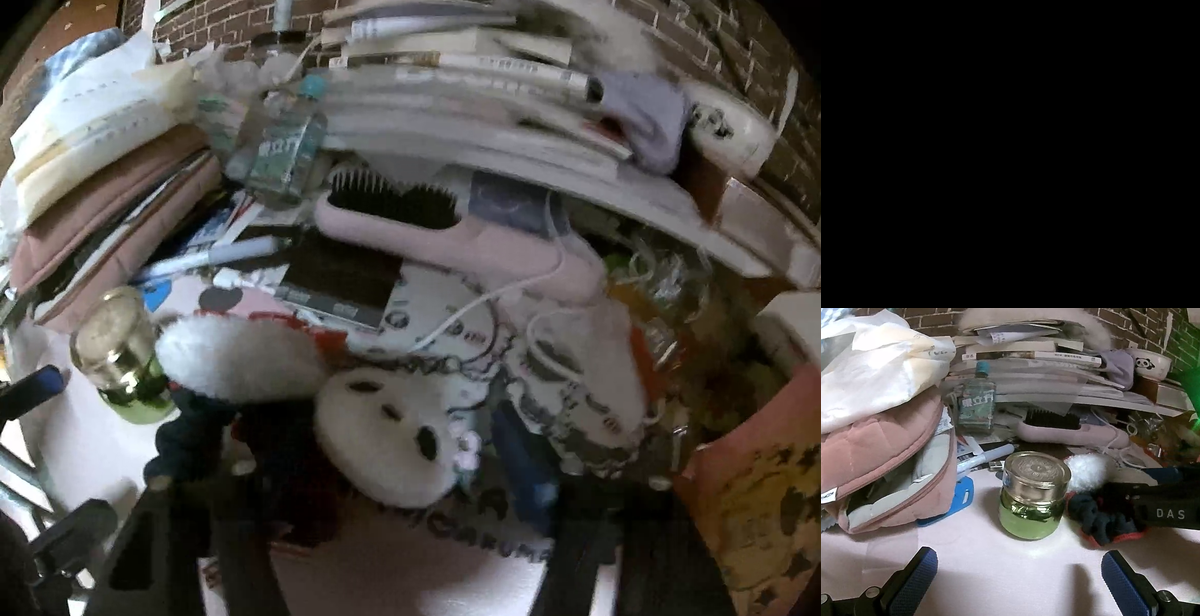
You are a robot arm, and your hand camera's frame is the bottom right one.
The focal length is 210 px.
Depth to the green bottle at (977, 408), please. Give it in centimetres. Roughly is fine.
It's roughly 28 cm from the lens.
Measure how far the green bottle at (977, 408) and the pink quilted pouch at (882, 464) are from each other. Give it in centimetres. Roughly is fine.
I'd say 20 cm.
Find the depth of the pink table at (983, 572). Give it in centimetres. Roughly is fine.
I'd estimate 11 cm.
